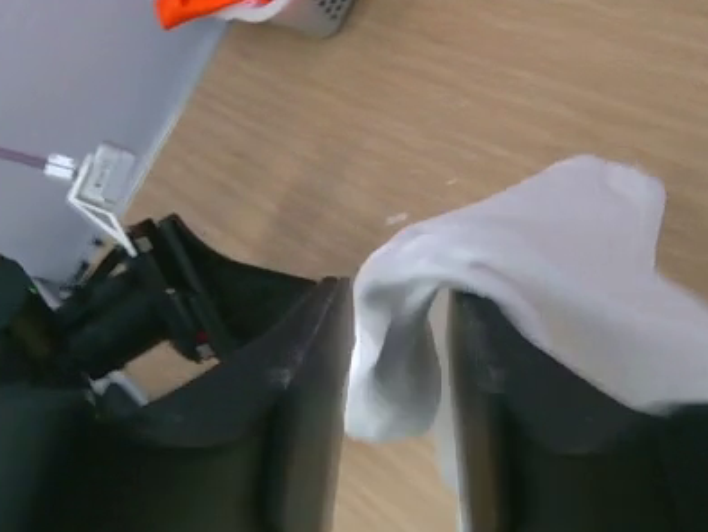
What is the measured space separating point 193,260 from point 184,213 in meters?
0.315

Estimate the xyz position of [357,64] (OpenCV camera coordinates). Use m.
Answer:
(0.004, -0.195, 0.670)

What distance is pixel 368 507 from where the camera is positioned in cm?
55.2

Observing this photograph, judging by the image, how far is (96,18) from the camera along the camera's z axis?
0.773 meters

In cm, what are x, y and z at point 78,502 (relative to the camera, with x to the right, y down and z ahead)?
(-1.4, 1.2, 3.7)

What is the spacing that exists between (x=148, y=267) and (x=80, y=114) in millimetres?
445

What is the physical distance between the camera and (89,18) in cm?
76.9

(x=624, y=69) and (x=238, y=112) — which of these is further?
(x=238, y=112)

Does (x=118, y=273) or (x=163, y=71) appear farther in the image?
(x=163, y=71)

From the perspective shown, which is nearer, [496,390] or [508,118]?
[496,390]

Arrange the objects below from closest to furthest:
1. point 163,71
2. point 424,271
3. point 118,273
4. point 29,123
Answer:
point 424,271 < point 118,273 < point 29,123 < point 163,71

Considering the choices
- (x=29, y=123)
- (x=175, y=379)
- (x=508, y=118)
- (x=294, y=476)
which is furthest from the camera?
(x=29, y=123)

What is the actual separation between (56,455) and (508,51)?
23.33 inches

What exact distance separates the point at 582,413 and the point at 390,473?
0.492 m

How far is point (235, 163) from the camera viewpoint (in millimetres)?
727

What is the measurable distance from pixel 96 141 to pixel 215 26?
7.72 inches

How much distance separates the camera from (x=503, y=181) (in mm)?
553

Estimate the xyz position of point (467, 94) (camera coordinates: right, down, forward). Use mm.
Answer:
(97, -147, 590)

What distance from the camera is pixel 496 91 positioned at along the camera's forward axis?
575 mm

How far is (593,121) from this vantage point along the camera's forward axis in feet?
1.708

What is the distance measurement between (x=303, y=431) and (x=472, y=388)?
2.1 cm

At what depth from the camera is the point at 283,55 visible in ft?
2.392

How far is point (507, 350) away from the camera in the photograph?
9.8 centimetres
